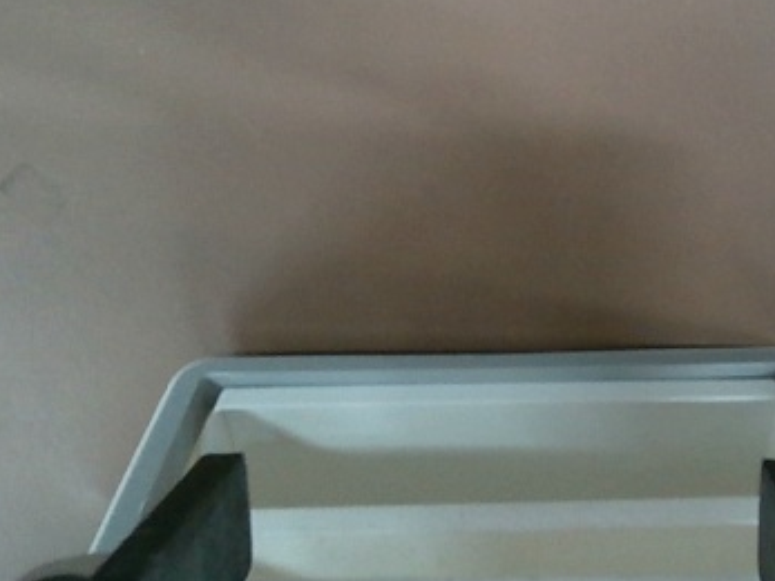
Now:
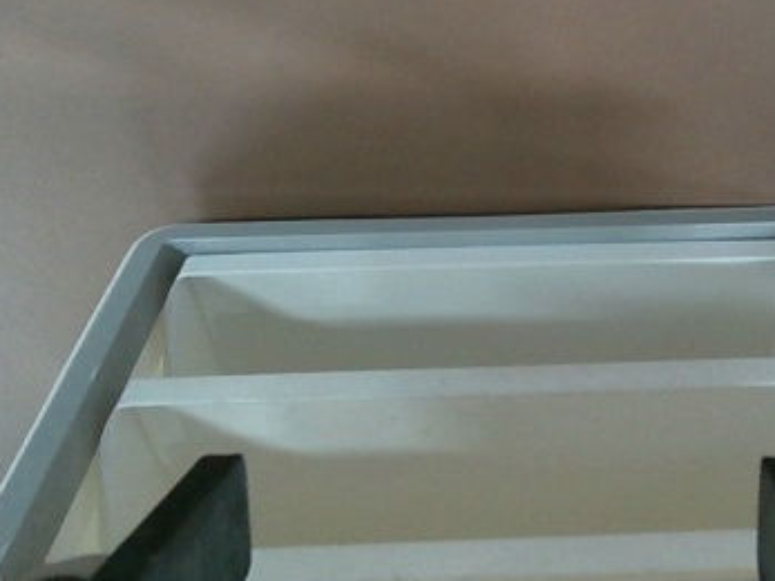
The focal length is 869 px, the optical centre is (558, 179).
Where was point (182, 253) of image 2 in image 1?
[218, 386]
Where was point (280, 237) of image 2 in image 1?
[308, 373]
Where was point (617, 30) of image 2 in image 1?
[621, 193]
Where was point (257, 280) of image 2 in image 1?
[286, 412]
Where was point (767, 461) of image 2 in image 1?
on the gripper
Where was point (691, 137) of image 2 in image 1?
[686, 285]
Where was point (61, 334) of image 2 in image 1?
[93, 455]
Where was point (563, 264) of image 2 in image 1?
[569, 401]
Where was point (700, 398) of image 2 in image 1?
[695, 535]
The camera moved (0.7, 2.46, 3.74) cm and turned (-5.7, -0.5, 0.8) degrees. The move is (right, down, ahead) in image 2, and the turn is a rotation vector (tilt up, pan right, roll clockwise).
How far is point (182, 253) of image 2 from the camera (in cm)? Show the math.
Same point in image 1: (218, 386)
Lens distortion: small
Corrected for the turn = (218, 386) rotated by (5.7, 0.5, -0.8) degrees = (235, 300)
Disparity in x = 235 - 182 = 53 px
Pixels from centre = 235 - 558 = -323 px
Depth = (focal length * move right - pixels from centre * move ahead) / disparity = (869 * 0.7 - (-323) * 3.74) / 53 = (608.3 - (-1208.02)) / 53 = 1816.32 / 53 = 34.3 cm
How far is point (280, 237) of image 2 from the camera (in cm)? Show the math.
Same point in image 1: (308, 373)
Lens distortion: small
Corrected for the turn = (308, 373) rotated by (5.7, 0.5, -0.8) degrees = (322, 287)
Disparity in y = 287 - 237 = 50 px
Pixels from centre = 287 - 179 = 108 px
Depth = (focal length * move down - pixels from centre * move ahead) / disparity = (869 * 2.46 - 108 * 3.74) / 50 = (2137.74 - 403.92) / 50 = 1733.82 / 50 = 34.7 cm
